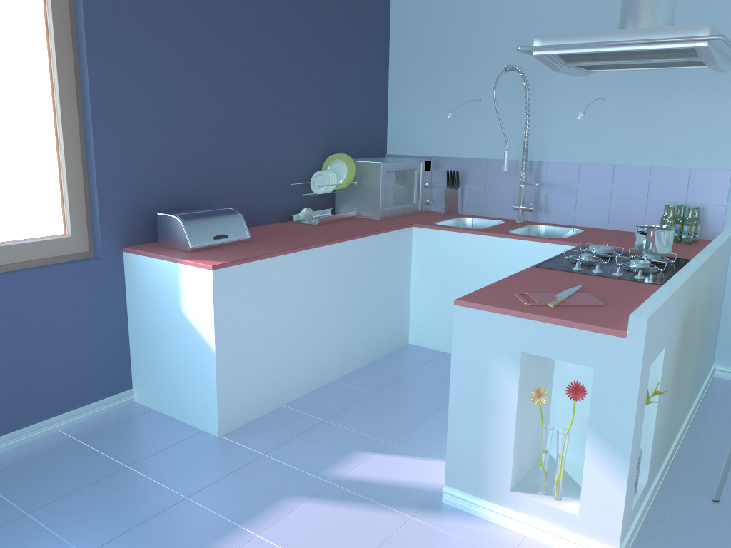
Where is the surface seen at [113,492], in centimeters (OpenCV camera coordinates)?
(-91, 79, 229)

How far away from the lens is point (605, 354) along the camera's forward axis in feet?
6.05

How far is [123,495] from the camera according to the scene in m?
2.27

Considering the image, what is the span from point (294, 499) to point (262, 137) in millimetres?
2001

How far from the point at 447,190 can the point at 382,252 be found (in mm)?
883

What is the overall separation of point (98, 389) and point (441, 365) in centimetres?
178

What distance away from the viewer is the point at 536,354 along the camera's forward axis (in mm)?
1971

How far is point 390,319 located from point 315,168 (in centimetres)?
104

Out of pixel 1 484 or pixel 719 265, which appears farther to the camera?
pixel 719 265

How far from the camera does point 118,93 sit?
2751mm

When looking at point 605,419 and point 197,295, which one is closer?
point 605,419

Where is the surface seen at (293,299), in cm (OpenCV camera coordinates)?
(-34, 12, 297)

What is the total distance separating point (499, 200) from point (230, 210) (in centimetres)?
180

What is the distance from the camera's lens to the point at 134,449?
2591 mm

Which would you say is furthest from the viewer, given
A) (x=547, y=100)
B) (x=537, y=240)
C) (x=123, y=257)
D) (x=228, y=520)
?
(x=547, y=100)

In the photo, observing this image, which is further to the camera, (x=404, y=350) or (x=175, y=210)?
(x=404, y=350)

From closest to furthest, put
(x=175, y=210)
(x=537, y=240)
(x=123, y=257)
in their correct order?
(x=123, y=257) < (x=175, y=210) < (x=537, y=240)

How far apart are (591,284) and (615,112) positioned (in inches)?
64.4

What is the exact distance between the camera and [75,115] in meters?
2.65

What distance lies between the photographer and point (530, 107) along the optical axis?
12.6ft

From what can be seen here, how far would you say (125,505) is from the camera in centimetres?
221

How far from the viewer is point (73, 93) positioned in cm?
263

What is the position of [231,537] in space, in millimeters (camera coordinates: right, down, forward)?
(-434, 855, 2051)
